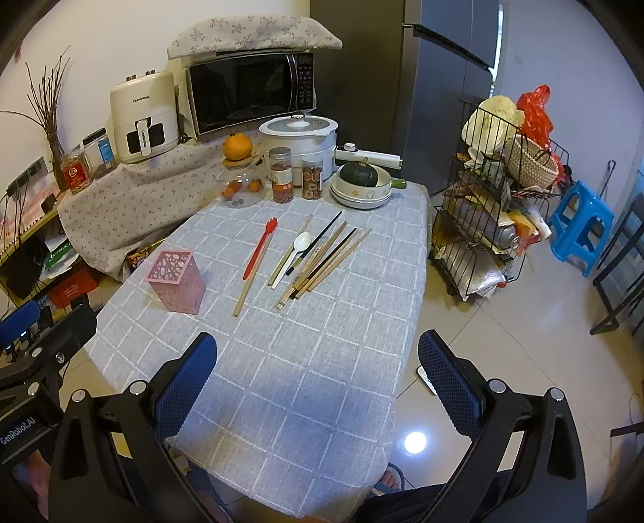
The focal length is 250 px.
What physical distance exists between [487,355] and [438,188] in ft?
2.941

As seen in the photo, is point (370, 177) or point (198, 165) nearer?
point (370, 177)

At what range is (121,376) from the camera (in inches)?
12.37

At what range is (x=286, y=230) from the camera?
1.932ft

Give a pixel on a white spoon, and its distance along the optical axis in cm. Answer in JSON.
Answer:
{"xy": [293, 258], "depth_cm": 52.1}

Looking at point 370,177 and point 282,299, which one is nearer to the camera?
point 282,299

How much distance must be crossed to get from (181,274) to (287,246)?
0.252 meters

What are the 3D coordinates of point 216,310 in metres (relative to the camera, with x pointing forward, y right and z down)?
(0.431, -0.188, 0.083)

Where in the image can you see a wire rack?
(487,225)

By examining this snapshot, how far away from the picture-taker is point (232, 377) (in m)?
0.345

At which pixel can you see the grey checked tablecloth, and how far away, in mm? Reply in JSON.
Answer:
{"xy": [290, 354], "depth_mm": 378}

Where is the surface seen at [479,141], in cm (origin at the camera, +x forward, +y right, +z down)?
(48.5, 42.1, -32.7)

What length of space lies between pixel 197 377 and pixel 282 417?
0.277m

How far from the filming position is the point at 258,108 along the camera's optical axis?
70.0 centimetres

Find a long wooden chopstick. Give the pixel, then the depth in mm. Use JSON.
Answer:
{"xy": [248, 284], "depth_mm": 473}

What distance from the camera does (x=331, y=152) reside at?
0.681m

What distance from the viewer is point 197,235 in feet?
1.888

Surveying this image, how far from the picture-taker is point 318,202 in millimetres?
672

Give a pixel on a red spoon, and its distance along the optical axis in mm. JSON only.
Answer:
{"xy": [260, 248], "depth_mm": 538}

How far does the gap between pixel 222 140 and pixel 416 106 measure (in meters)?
0.689

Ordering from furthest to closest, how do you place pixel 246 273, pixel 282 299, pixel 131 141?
1. pixel 131 141
2. pixel 246 273
3. pixel 282 299

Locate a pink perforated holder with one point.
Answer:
(176, 280)

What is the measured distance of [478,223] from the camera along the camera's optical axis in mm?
576
